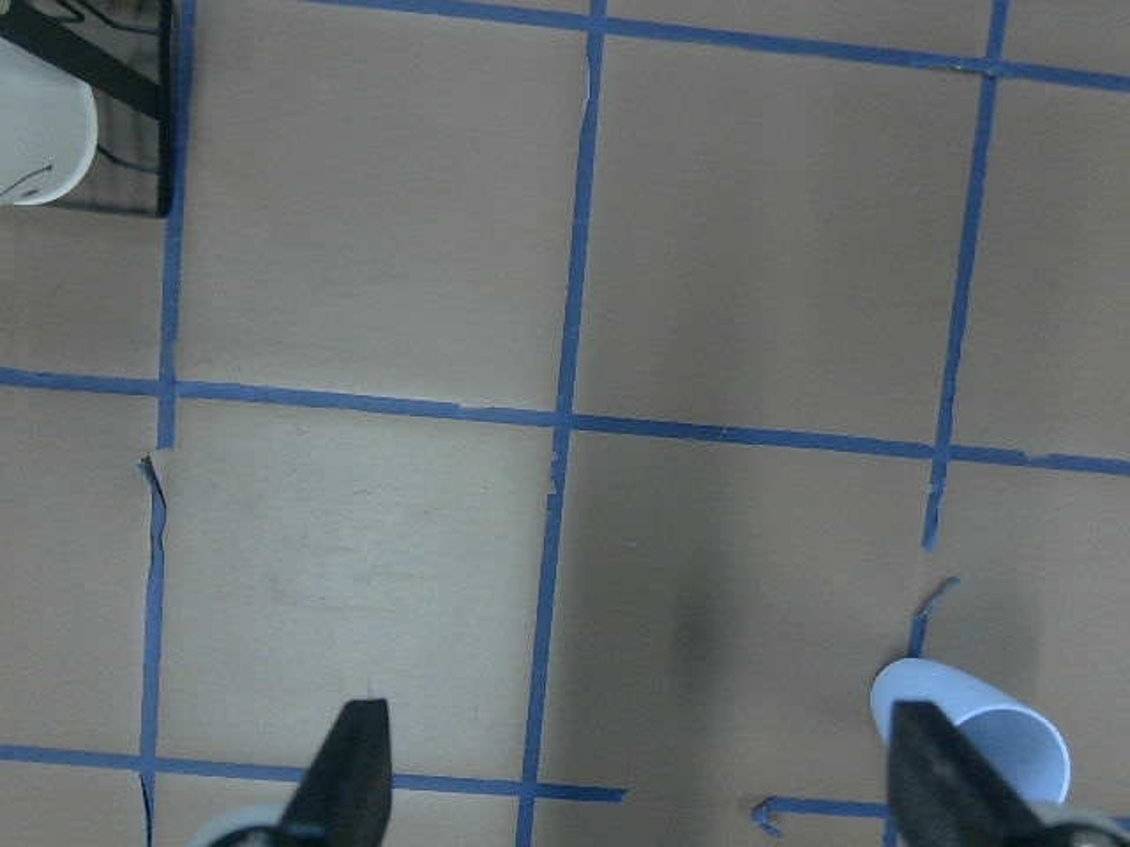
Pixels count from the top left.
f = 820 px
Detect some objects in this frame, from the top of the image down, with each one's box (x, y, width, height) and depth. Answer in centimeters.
black metal rack: [0, 0, 177, 217]; 47.2 cm
white cup: [0, 37, 97, 168]; 39.5 cm
white cup: [870, 658, 200, 145]; 46.1 cm

